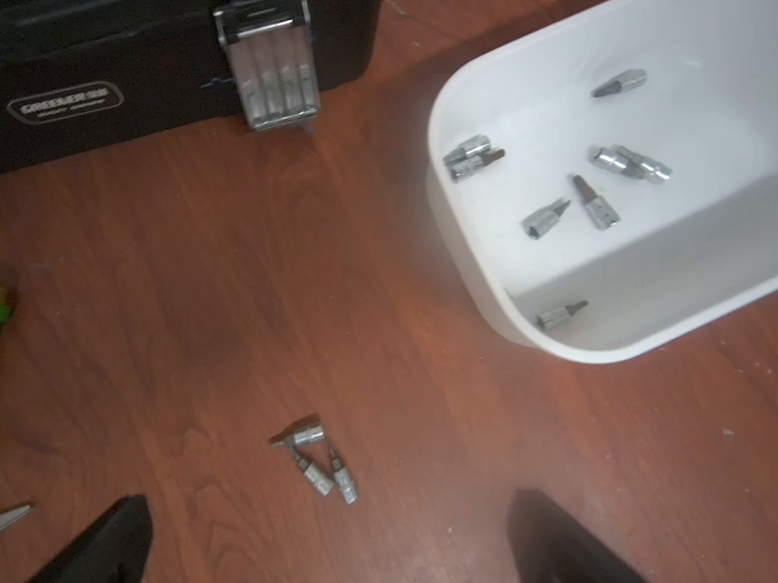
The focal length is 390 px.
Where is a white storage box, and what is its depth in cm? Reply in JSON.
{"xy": [767, 105], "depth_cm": 26.8}
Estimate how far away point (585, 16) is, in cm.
22.2
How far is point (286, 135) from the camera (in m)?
0.284
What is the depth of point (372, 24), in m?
0.238
